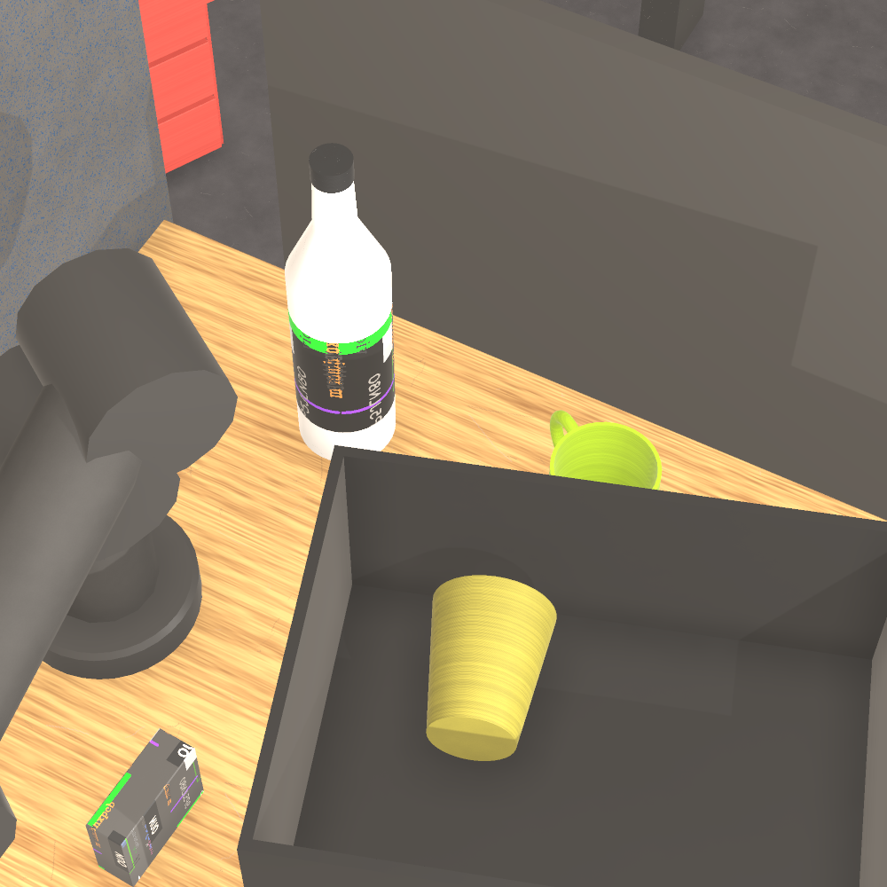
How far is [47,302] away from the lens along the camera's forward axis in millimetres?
1330

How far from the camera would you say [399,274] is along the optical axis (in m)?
2.018

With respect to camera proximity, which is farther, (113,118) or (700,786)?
(113,118)

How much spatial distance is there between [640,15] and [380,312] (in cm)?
154.8

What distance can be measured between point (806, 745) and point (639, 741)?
0.388 feet

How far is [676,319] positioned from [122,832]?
74.3 centimetres

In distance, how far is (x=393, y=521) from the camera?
4.831 ft

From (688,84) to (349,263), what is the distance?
0.353m

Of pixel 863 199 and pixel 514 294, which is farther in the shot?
pixel 514 294

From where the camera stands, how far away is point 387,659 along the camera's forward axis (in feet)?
4.975

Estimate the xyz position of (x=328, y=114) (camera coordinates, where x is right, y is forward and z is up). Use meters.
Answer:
(-0.104, 1.885, 0.296)

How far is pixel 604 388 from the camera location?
199.5cm

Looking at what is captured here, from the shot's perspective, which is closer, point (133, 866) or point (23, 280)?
point (133, 866)

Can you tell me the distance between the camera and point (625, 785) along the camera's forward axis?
145.9 centimetres

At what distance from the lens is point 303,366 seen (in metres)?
1.539

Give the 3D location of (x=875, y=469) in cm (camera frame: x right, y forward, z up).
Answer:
(38.9, 188.7, -2.4)

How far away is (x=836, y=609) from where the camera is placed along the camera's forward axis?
4.823ft
